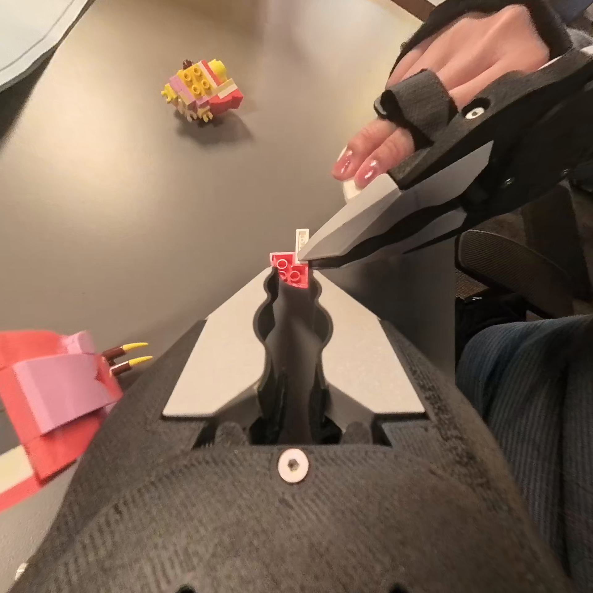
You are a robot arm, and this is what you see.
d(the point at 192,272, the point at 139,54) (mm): 169
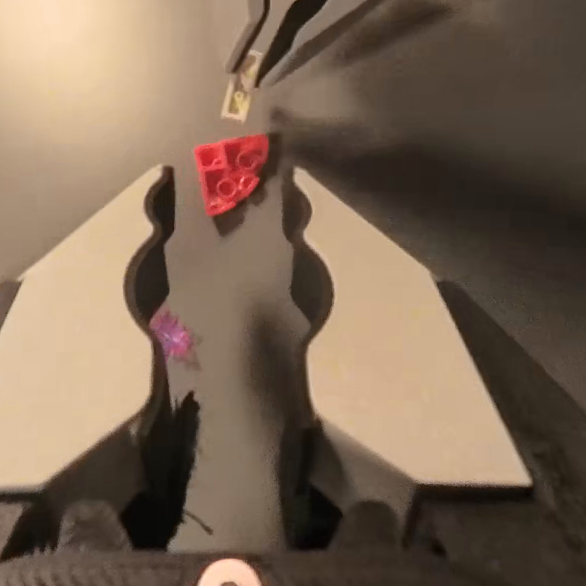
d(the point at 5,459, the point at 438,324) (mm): 65
